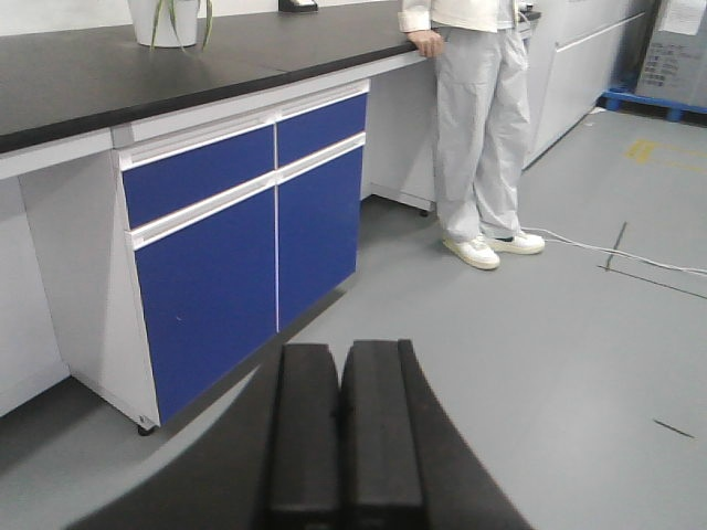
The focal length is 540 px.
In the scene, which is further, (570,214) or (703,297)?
(570,214)

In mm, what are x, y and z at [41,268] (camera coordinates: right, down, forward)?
(-654, 59, 1200)

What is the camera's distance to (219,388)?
1.395m

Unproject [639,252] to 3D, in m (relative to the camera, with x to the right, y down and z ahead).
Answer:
(1.146, 0.040, 2.097)

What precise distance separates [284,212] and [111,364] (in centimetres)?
51.5

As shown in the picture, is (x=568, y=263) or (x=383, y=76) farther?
(x=383, y=76)

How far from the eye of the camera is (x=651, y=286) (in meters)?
1.880

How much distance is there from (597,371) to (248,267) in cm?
98.2

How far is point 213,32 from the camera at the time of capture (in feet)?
5.129

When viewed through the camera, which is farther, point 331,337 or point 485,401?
point 331,337

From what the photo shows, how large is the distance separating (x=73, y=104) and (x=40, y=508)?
2.645ft

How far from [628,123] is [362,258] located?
2839 millimetres

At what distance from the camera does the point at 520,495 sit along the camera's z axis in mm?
1134

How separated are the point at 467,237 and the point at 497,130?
395 mm

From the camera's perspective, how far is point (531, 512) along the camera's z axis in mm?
1101

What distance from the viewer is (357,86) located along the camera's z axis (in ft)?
4.701

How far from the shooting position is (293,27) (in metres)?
1.756

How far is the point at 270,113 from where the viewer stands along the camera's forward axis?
1171 millimetres

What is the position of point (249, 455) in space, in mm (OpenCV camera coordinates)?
(-13, 31, 80)

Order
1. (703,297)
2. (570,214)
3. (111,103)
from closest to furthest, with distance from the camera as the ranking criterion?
(111,103) < (703,297) < (570,214)

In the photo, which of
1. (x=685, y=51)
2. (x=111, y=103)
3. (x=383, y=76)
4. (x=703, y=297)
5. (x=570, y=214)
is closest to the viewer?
(x=111, y=103)

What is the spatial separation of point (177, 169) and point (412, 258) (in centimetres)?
117.0

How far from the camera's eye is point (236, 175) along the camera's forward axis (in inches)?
45.20
